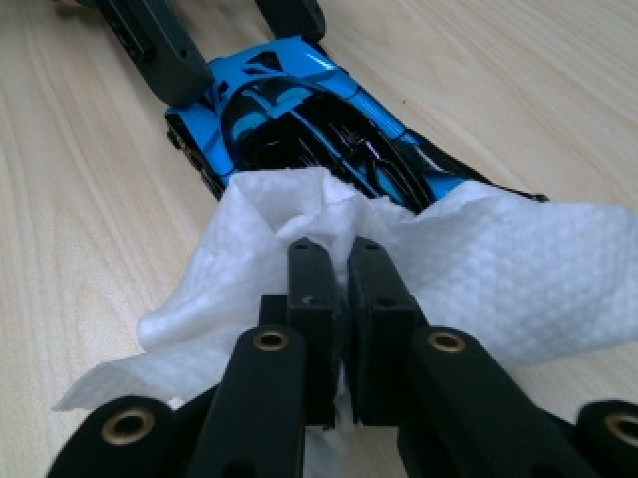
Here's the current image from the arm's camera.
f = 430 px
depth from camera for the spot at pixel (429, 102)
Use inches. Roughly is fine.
about 8 inches
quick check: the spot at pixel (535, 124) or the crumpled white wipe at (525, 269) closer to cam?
the crumpled white wipe at (525, 269)
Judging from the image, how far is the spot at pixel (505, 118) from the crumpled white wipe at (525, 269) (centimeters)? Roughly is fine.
about 12 centimeters
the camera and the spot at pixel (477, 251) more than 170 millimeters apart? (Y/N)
N
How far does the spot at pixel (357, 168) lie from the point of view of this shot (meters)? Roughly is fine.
about 0.13 meters
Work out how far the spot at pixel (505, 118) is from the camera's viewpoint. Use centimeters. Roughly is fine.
about 19 centimeters
